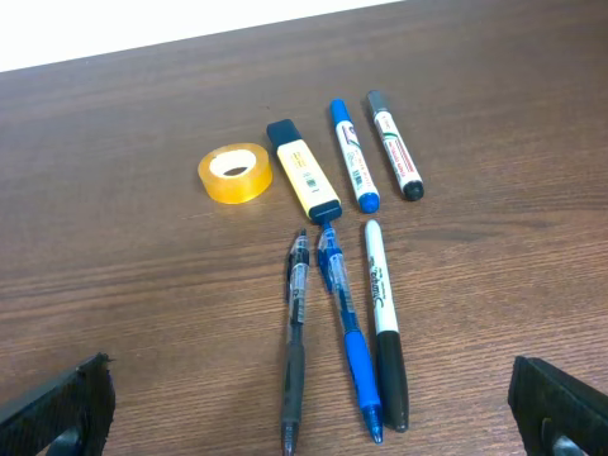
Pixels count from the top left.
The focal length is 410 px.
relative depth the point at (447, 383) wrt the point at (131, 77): -28.6 centimeters
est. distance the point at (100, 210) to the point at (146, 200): 3.8 centimeters
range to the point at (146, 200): 34.0 centimeters
